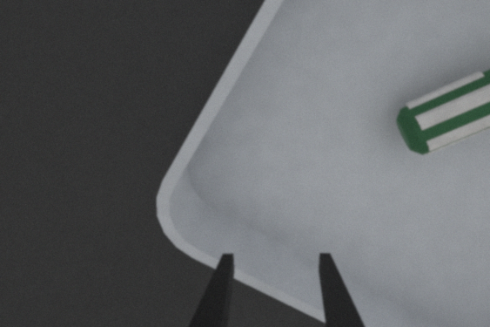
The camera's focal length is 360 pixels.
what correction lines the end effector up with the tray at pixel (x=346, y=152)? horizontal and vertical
28 millimetres to the right, then 13 millimetres up

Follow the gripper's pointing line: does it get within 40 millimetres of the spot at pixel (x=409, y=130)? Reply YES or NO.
NO

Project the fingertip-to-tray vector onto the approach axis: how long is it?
46 millimetres

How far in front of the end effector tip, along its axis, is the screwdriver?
27 millimetres

